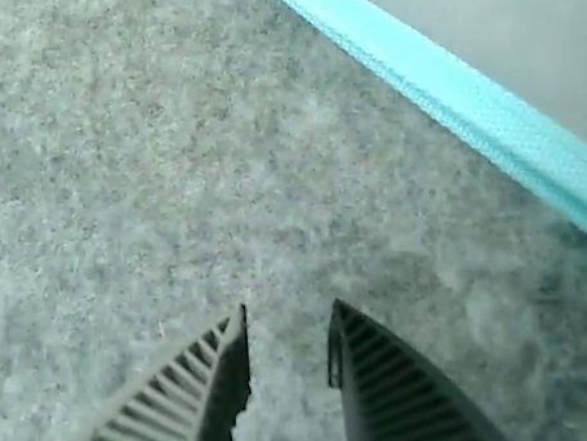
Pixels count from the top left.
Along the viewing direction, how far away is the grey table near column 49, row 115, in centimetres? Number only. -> 17.0
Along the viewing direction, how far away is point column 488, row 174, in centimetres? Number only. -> 13.8
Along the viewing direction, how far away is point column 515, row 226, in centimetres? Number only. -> 13.5
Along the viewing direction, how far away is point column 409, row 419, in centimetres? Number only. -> 9.1
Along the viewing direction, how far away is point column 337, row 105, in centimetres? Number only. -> 14.9
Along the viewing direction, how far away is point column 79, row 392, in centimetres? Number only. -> 15.9
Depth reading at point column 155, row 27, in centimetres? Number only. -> 16.5
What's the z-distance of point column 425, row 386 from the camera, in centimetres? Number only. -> 9.8
